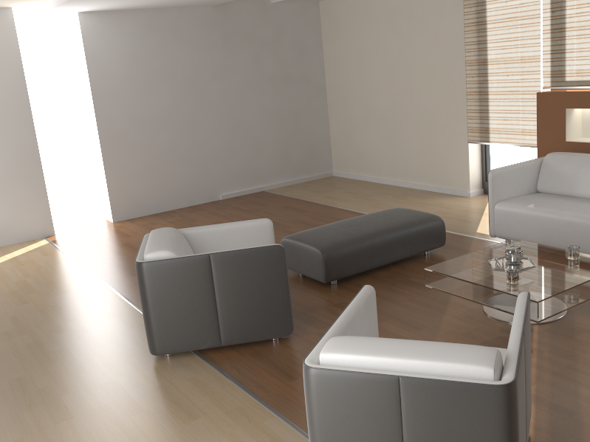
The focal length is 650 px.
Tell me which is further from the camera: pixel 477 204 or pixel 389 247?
pixel 477 204

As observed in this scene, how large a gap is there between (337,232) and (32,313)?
2506 mm

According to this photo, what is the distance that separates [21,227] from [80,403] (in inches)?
176

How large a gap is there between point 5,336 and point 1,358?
1.36ft

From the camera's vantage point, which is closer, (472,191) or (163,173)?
(472,191)

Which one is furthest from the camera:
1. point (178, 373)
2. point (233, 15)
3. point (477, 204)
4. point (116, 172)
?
point (233, 15)

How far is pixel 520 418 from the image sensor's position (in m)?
2.26

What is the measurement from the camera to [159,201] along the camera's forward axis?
8.42 metres

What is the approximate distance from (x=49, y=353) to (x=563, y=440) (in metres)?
3.19

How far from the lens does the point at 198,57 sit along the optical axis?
8.41 m

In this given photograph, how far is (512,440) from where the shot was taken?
2.16 m

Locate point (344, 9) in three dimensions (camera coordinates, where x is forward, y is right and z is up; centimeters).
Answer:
(883, 67, 286)

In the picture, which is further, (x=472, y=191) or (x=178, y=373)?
(x=472, y=191)

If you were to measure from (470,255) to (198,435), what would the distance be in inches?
91.3

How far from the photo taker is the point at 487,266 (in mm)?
4326

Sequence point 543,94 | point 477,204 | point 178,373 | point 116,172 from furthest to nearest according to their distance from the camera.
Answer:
point 116,172, point 477,204, point 543,94, point 178,373

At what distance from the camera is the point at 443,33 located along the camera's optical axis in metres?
7.45

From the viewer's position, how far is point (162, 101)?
27.0ft

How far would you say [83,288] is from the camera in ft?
18.6

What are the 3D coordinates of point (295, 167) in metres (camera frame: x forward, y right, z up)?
(9.48, 0.01, 0.77)

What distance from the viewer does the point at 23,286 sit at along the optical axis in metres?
5.89

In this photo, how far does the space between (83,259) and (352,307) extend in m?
4.41

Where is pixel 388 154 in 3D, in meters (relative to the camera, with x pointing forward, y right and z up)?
(8.70, 1.25, 0.88)
